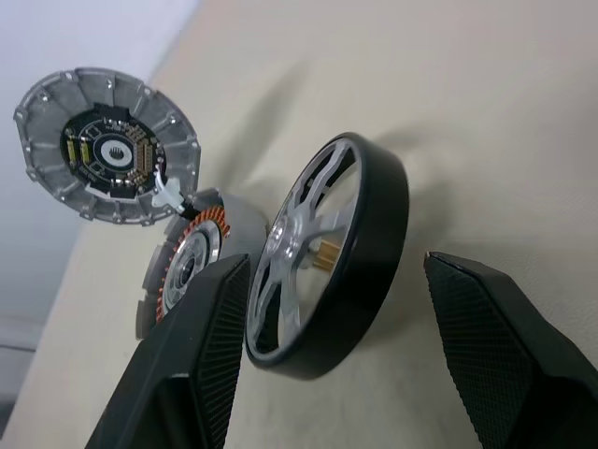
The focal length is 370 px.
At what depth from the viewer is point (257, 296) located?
137mm

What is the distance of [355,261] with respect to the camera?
0.284 feet

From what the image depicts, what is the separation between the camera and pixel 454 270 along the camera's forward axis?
0.282 feet

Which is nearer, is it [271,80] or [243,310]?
[243,310]

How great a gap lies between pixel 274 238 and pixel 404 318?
59mm

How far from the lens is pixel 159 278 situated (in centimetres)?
22.6

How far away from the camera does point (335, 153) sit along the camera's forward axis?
0.127m

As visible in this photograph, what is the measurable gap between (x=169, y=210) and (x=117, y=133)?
0.052 meters

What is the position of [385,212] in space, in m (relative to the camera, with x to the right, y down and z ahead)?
(0.022, -0.003, 0.092)

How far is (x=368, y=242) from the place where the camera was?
0.089 meters

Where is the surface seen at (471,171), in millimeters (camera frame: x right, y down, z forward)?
(54, -17, 114)

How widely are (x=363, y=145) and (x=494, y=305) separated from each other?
5.8 cm

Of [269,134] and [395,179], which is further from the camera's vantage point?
[269,134]

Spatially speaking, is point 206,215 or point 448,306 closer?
point 448,306

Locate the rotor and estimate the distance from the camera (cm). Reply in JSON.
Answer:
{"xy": [326, 253], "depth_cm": 11.5}

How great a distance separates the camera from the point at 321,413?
0.124m

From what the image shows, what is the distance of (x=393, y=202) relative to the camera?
0.311 ft
